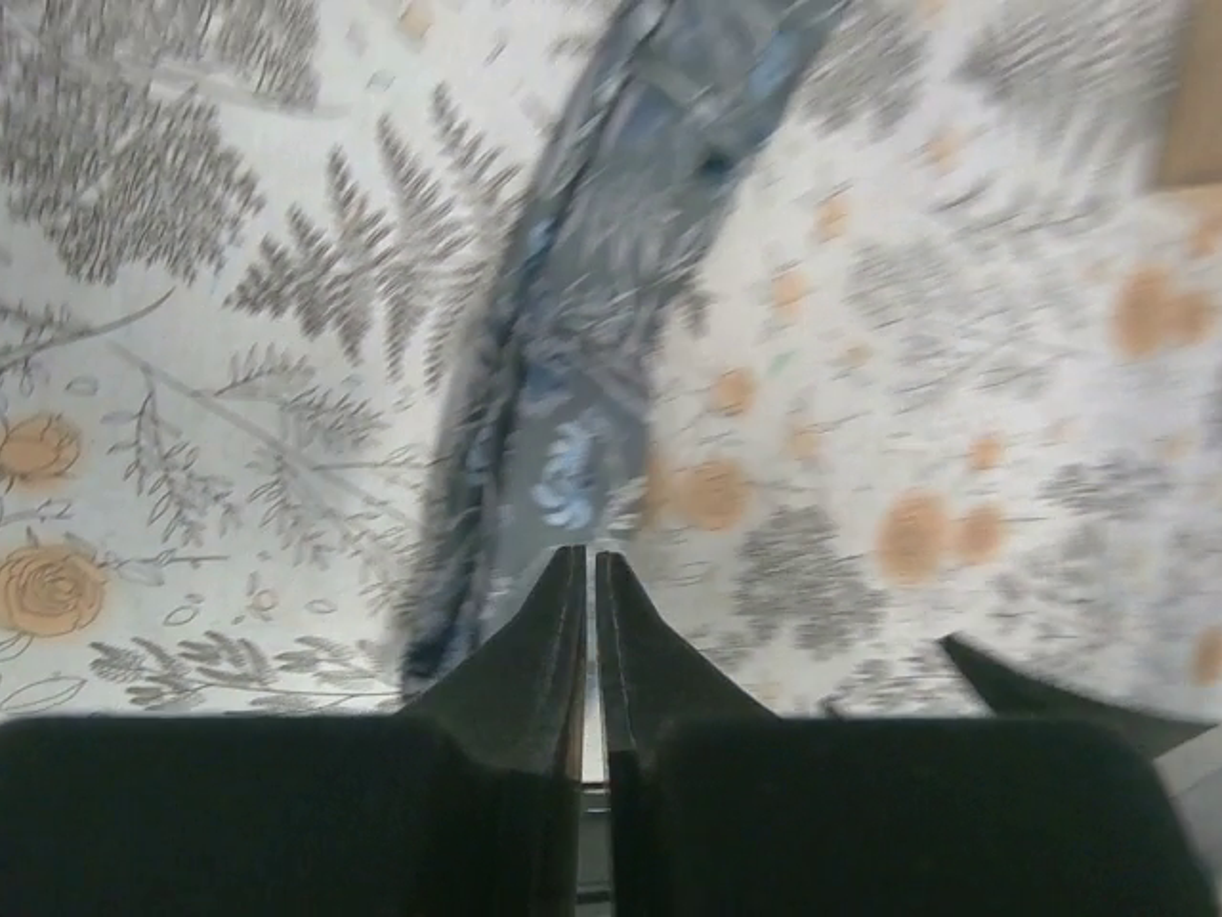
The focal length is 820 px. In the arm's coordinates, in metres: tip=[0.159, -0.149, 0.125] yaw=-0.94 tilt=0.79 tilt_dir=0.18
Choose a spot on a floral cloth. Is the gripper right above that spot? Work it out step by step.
Floral cloth: pixel (1033, 419)
Spot straight below the gripper: (438, 460)
Offset right in the image ≈ 0.278 m
Offset up in the image ≈ 0.000 m
Image right, in the arm's axes = (cos(yaw), sin(yaw)) = (cos(-0.94), sin(-0.94)) = (0.590, -0.808)
Image up, in the arm's axes = (-sin(yaw), cos(yaw)) = (0.808, 0.590)
Move = offset right × image right + offset up × image up = 0.278 × (0.590, -0.808) + 0.000 × (0.808, 0.590) = (0.164, -0.225) m
New position = tip + move = (0.159, -0.149) + (0.164, -0.225) = (0.323, -0.374) m
Length of the move = √(0.164² + (-0.225)²) = 0.278 m
Lined up (within 0.02 m)? 0.278 ≥ 0.02, so no
